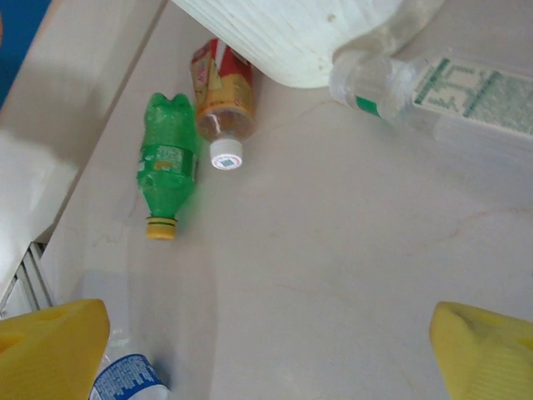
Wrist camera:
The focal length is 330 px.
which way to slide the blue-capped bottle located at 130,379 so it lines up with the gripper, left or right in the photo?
Right

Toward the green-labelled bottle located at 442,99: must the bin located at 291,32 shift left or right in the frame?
Right

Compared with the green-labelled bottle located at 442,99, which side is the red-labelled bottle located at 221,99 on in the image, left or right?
Left

